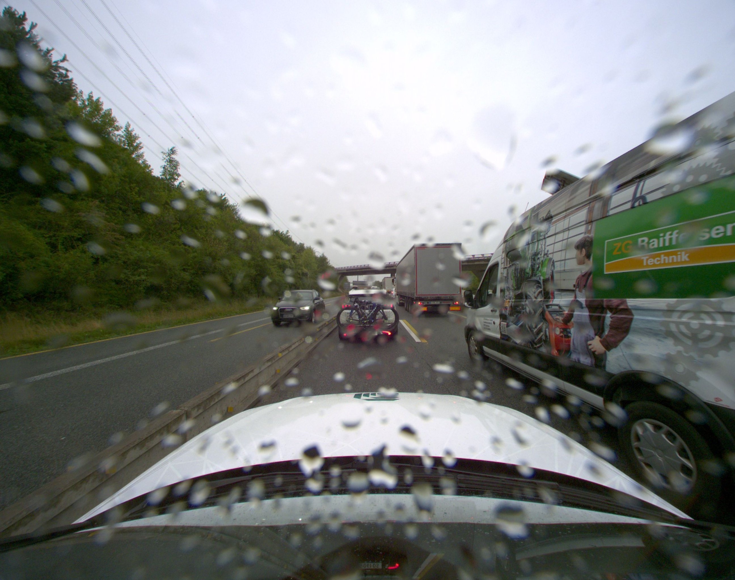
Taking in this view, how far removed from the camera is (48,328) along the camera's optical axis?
9.53m

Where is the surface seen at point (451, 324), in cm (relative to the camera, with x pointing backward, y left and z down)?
(-1180, -339, 153)

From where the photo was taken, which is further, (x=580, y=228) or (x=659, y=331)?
(x=580, y=228)

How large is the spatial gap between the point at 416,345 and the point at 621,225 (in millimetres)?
5546

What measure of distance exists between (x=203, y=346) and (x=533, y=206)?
27.5ft

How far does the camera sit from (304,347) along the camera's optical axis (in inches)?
253

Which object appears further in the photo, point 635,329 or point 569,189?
point 569,189

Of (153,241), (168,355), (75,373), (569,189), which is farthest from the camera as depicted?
(153,241)

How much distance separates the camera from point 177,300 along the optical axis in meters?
18.2

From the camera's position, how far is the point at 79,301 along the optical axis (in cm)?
1202

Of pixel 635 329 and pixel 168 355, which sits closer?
pixel 635 329

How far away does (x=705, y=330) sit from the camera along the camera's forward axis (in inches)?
65.6

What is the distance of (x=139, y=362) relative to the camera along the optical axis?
5.99m

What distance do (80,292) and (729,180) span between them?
18799 mm

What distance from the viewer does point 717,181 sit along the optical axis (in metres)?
1.66

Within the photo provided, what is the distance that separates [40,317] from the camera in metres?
10.4

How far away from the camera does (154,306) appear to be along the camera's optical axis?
15.8m

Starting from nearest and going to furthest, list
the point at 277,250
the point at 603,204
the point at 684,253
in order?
the point at 684,253 < the point at 603,204 < the point at 277,250

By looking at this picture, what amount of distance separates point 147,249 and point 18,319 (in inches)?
302

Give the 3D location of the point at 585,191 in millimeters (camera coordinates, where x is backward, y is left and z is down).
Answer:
(-2719, -2100, -948)

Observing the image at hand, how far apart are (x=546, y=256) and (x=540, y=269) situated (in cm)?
17

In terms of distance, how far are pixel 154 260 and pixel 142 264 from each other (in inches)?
41.8

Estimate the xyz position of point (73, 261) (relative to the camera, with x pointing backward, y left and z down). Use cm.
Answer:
(-1097, 1194, -105)
